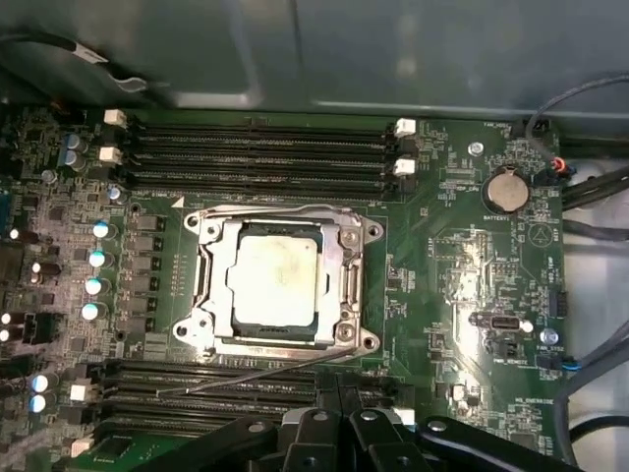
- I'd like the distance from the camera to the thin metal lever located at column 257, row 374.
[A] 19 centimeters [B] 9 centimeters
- [A] 19 centimeters
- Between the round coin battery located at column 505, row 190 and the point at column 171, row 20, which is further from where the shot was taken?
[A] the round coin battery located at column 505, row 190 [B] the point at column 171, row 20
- [A] the round coin battery located at column 505, row 190
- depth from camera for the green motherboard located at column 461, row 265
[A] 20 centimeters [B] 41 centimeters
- [A] 20 centimeters
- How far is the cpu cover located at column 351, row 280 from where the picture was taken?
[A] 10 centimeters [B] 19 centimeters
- [B] 19 centimeters
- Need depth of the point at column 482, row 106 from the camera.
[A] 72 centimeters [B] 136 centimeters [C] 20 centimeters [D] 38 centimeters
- [C] 20 centimeters
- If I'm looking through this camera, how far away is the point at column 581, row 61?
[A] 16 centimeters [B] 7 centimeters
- [A] 16 centimeters
